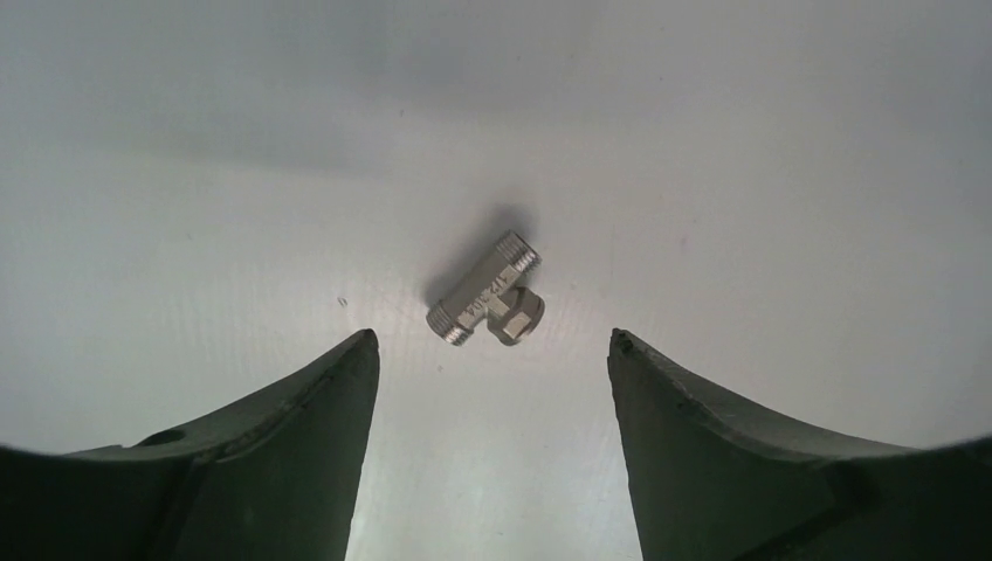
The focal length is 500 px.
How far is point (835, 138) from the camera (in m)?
0.234
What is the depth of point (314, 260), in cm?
19.8
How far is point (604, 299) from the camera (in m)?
0.240
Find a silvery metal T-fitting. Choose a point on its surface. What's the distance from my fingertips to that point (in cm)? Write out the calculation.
Where the fingertips would meet: pixel (493, 342), depth ~ 14.9 cm
Silvery metal T-fitting: pixel (487, 297), depth ~ 20.3 cm
Ahead = object depth - fingertip depth = 20.3 - 14.9 = 5.4 cm
Right of the fingertips ~ -0.3 cm
Down from the fingertips ~ -1.2 cm
Distance = sqrt(ahead**2 + right**2 + down**2) = sqrt(5.4**2 + (-0.3)**2 + (-1.2)**2) = 5.5 cm
